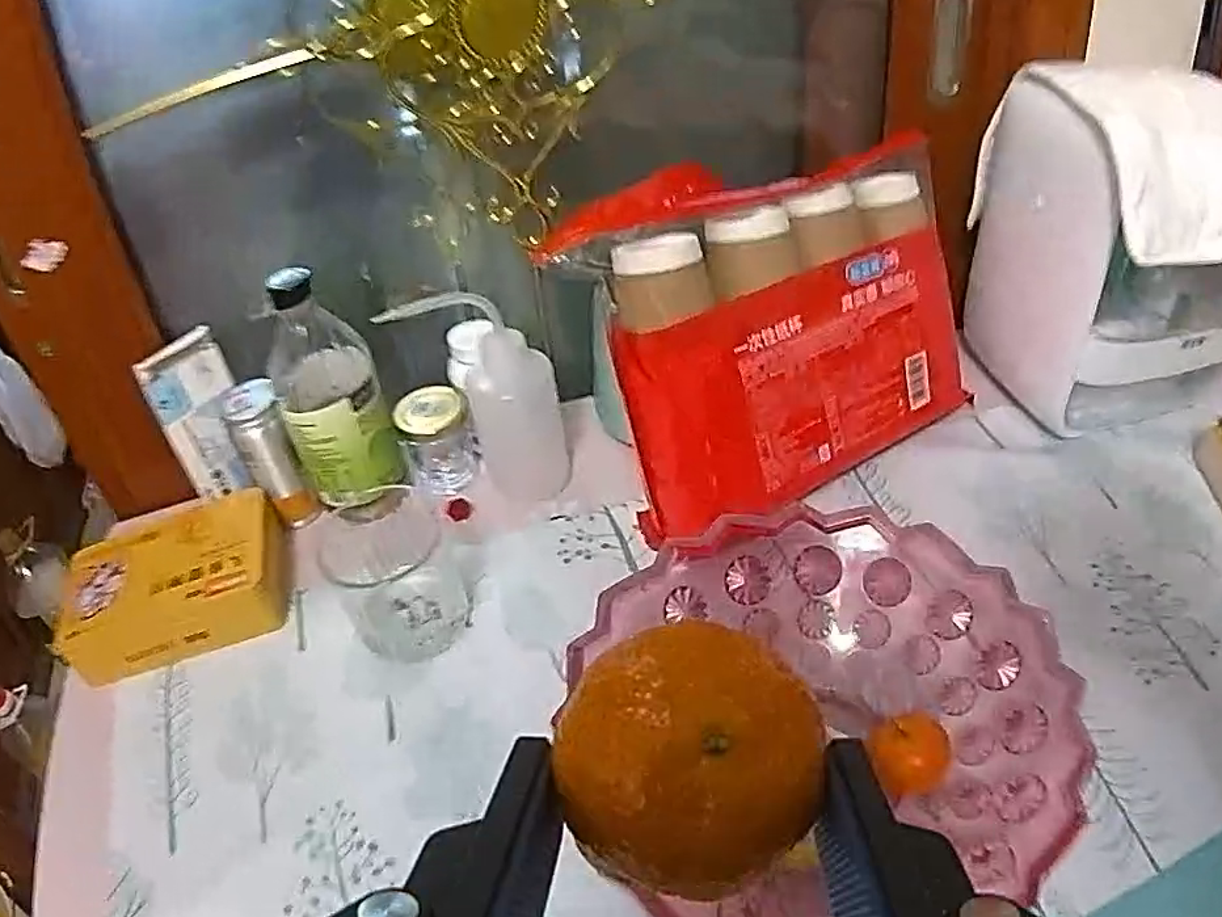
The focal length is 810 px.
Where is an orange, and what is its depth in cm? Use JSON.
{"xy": [691, 744], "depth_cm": 10.0}
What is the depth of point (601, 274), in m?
0.459
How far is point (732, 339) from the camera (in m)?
0.476
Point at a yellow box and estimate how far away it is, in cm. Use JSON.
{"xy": [181, 584], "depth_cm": 48.7}
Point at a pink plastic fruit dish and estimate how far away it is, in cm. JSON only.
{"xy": [880, 613], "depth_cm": 47.6}
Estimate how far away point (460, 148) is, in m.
0.517
